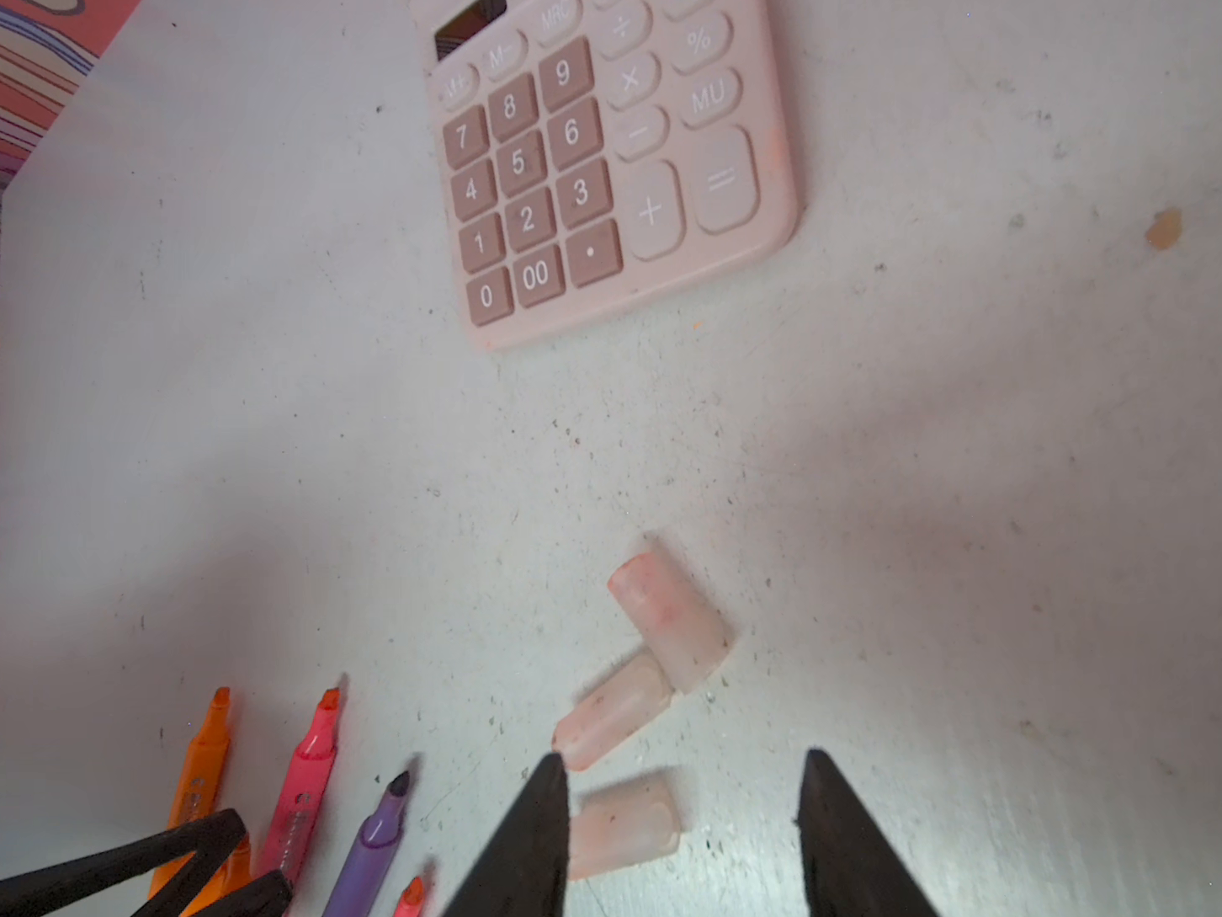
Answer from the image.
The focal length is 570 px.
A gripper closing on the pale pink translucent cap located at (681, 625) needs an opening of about 0.019 meters.
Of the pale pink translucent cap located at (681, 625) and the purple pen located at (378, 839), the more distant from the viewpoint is the purple pen.
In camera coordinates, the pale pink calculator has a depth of 0.164 meters.
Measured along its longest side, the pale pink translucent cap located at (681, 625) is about 0.036 meters.
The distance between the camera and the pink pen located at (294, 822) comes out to 0.232 meters.
